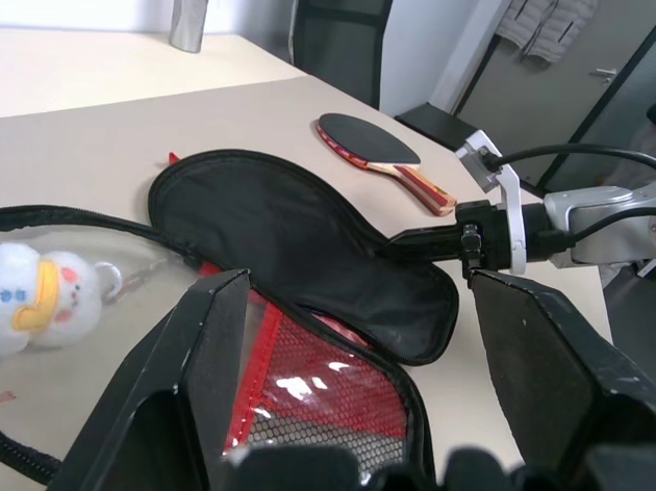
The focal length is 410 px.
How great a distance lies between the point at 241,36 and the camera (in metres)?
0.855

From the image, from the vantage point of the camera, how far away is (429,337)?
1.057ft

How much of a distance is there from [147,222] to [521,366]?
11.82 inches

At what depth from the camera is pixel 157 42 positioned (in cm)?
65.7

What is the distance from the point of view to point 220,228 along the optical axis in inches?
13.01

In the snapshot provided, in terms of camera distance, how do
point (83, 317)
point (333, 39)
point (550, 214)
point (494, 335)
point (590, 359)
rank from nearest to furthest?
point (590, 359)
point (494, 335)
point (83, 317)
point (550, 214)
point (333, 39)

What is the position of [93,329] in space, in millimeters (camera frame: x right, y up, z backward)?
(-132, -47, -227)

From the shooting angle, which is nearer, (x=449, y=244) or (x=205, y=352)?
(x=205, y=352)

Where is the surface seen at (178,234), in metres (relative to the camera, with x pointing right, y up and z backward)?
(-0.112, 0.008, -0.307)

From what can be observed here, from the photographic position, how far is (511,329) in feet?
0.272

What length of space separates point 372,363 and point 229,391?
204 millimetres

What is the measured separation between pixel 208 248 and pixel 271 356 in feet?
0.336

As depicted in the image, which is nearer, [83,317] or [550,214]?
[83,317]

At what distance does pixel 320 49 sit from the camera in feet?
3.047

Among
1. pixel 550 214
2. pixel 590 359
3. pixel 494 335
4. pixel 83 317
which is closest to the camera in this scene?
pixel 590 359

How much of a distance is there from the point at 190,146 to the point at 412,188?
11.01 inches

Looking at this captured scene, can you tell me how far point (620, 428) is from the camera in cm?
6.0

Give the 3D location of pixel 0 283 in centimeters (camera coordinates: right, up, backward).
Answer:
(-14.6, -1.7, -17.9)

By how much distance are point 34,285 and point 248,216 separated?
185 mm

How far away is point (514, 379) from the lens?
80mm

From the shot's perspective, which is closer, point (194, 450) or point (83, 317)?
point (194, 450)

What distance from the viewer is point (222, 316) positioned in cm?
8.0

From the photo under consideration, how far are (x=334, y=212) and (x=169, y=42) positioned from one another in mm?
488
